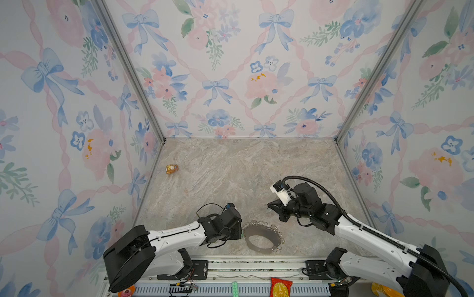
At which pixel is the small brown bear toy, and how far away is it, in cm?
(170, 169), 104.0 cm
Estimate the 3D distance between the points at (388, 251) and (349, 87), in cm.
84.8
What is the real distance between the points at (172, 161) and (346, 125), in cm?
110.0
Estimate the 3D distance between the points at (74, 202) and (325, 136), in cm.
134.6
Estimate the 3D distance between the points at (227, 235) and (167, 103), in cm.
80.1
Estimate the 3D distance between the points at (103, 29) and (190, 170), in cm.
72.6
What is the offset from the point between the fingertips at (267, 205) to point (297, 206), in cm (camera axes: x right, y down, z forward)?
8.8, -2.6, -11.6
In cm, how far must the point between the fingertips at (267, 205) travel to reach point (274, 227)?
15.5
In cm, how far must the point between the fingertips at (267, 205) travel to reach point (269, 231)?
16.0
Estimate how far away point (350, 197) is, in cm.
97.4
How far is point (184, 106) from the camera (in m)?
1.080
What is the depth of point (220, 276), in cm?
74.5
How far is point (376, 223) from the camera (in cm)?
93.1
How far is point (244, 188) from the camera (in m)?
0.999
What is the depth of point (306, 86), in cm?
99.0
